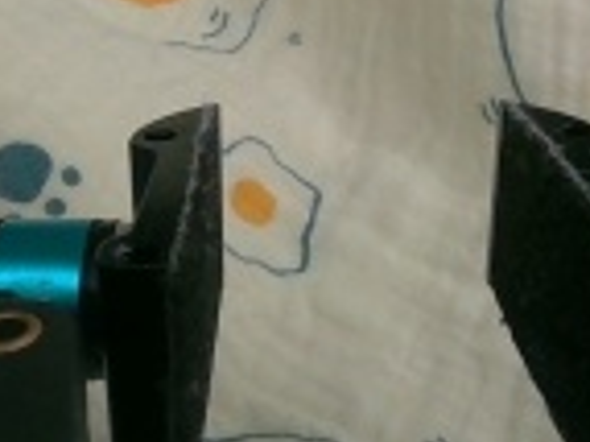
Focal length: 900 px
the point at <121, 241>/the point at <410, 340> closer to camera	The point at <121, 241>.
direct distance the point at <2, 382>–the point at <587, 270>	50 millimetres.
the point at <455, 175> camera depth	183 millimetres.
the point at <2, 382> range from camera	63 millimetres.
3D distance between the point at <167, 212> and the point at <455, 175>	111 millimetres.
the point at <587, 270> depth value	81 millimetres.
distance camera to the point at <167, 212>	81 millimetres.
